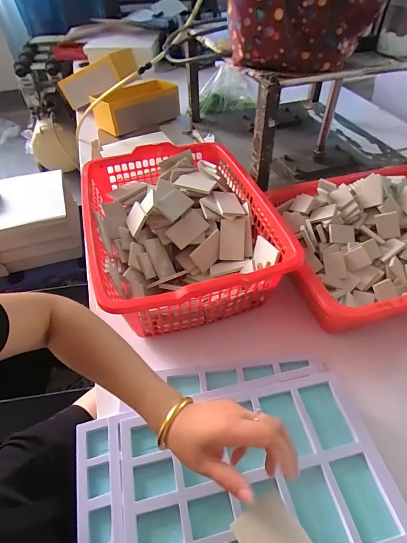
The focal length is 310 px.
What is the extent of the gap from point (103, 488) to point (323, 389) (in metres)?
0.361

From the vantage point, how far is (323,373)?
1.694ft

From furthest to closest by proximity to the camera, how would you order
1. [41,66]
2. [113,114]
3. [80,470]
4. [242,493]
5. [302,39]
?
1. [41,66]
2. [113,114]
3. [302,39]
4. [80,470]
5. [242,493]

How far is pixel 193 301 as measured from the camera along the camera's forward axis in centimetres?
53.2

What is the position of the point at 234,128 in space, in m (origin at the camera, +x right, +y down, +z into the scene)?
(0.108, -0.500, 1.096)

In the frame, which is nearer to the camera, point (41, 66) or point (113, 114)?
point (113, 114)

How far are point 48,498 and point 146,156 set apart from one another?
2.335 feet

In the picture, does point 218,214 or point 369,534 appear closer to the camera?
point 369,534

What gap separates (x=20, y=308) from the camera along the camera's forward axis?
0.377 meters

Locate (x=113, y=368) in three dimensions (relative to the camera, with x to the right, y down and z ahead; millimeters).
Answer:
(-108, 116, 375)

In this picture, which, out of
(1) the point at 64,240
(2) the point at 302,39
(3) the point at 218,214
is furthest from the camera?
(1) the point at 64,240

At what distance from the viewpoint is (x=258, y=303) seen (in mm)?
634

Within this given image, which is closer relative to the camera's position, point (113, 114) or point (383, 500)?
point (383, 500)

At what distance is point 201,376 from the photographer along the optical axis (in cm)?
54.4

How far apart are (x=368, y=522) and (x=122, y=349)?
0.373 meters

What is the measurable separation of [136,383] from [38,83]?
2.269m

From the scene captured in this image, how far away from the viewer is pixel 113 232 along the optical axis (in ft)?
2.451

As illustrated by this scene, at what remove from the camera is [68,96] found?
133.6 centimetres

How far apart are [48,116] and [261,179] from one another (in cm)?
184.7

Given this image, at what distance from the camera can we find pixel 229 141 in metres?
1.048

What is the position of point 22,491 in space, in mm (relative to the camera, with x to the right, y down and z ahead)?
(-256, 311, 443)

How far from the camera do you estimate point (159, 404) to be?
367 mm

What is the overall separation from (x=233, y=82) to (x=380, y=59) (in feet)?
1.864
